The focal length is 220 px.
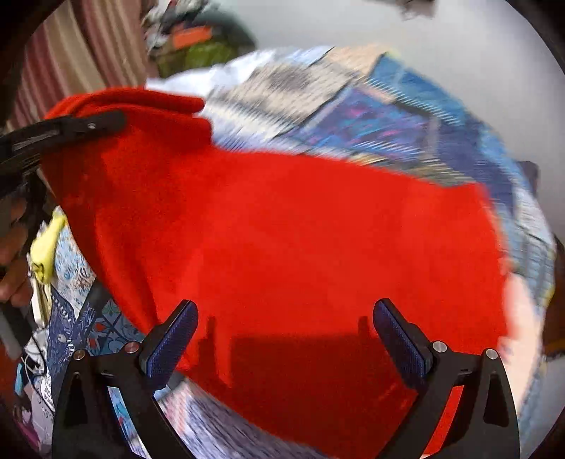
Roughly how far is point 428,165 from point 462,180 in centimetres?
5.5

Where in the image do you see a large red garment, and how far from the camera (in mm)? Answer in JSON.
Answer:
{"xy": [299, 240], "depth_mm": 178}

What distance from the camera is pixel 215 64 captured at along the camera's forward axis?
3.412 ft

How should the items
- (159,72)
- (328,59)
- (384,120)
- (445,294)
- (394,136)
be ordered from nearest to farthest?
(445,294) → (394,136) → (384,120) → (328,59) → (159,72)

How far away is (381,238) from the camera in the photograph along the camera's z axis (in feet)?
0.56

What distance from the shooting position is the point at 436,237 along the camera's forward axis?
162 mm

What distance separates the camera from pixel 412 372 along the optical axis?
6.1 centimetres

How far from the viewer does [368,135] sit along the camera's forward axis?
276 mm

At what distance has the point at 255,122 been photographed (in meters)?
0.34

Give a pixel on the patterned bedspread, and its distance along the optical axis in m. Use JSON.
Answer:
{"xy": [388, 117], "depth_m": 0.353}

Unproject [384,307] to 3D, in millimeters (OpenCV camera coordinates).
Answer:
(50, 34, 96)

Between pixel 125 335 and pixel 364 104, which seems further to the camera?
pixel 364 104

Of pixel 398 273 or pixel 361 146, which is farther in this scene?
pixel 361 146

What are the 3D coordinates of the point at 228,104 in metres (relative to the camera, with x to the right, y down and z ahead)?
(-0.113, -0.269, 0.365)

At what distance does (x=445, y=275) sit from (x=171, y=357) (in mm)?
198

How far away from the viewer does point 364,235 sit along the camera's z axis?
0.17 m

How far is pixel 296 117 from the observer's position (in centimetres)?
33.5

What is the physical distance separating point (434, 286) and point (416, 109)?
1.359 feet

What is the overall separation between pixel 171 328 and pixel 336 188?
17.5cm
